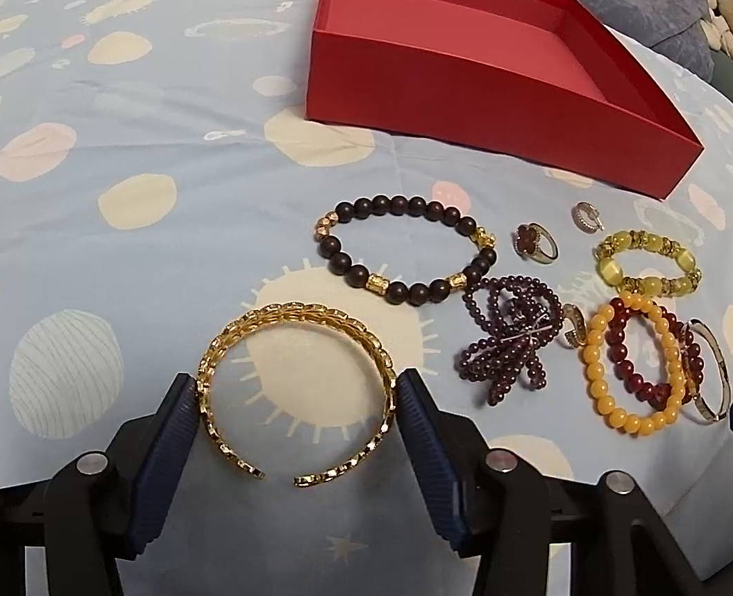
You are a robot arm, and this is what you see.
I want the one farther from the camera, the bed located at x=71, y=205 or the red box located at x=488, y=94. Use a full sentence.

In terms of distance to the camera, between the bed located at x=71, y=205 and the red box located at x=488, y=94 the larger belongs to the red box.

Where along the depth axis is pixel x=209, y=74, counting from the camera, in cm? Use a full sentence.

Looking through the camera, pixel x=209, y=74 is about 20.9 cm away.

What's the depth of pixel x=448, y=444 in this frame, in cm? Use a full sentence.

Pixel x=448, y=444 appears at a camera distance of 8.8 cm.

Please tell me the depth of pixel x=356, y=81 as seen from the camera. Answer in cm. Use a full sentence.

Relative to the camera, pixel x=356, y=81 sits at a depth of 18.0 cm.

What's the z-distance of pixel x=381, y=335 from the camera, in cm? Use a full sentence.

From where the picture was taken, pixel x=381, y=335 is about 14.8 cm away.

